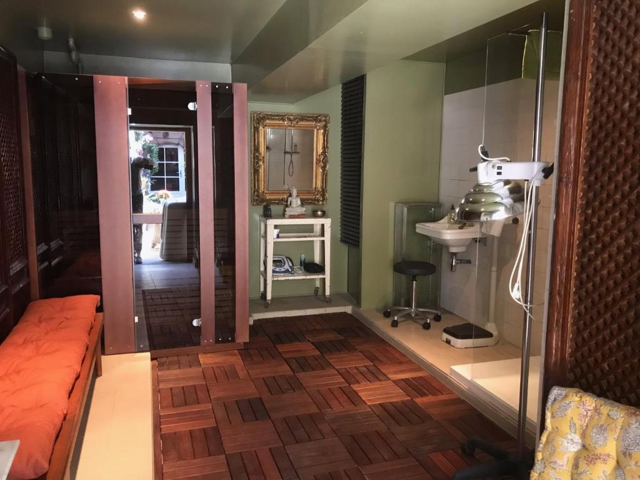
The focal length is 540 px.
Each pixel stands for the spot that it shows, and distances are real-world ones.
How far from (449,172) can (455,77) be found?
35.6 inches

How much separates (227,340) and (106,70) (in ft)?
9.83

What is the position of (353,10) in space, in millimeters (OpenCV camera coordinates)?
(163, -1115, 2629)

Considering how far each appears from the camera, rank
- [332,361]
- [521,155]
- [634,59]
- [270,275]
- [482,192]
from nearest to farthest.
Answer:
[634,59], [482,192], [521,155], [332,361], [270,275]

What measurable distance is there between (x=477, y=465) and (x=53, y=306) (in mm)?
2818

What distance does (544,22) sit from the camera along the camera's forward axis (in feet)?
8.13

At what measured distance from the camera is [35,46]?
4668 mm

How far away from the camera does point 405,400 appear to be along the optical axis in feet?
11.8

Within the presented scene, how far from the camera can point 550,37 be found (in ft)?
9.34

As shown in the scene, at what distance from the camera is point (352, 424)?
10.7 feet

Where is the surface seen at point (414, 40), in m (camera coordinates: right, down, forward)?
(0.56, -1.18, 3.19)

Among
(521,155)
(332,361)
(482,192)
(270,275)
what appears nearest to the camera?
(482,192)

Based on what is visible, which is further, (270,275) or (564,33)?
(270,275)

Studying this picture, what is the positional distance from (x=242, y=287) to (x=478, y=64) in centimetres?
287

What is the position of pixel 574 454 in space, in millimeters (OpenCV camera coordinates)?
(889, 750, 1886)

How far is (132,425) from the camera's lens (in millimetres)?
3145

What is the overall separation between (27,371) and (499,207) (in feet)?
7.66

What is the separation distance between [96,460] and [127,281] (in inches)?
65.5

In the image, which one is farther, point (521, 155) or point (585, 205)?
point (521, 155)

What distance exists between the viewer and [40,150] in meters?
3.89

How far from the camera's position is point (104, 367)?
13.1ft

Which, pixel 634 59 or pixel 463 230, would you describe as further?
pixel 463 230

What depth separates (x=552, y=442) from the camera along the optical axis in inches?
76.6
